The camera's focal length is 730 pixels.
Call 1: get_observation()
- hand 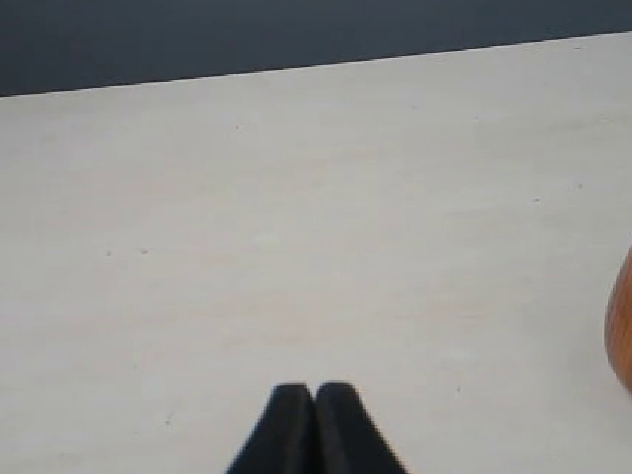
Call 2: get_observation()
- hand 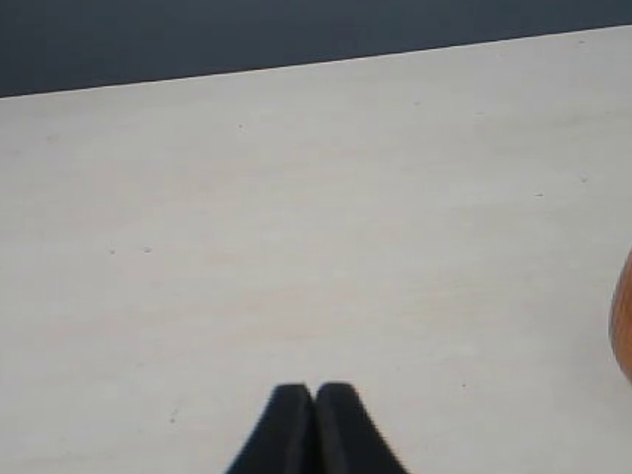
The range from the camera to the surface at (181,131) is 0.574 m.
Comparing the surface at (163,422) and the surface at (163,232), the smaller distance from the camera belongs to the surface at (163,422).
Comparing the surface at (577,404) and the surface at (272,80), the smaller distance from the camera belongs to the surface at (577,404).
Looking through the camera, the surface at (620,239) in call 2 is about 0.427 m away.
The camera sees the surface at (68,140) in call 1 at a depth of 0.570 m.
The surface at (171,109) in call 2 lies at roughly 0.608 m from the camera.
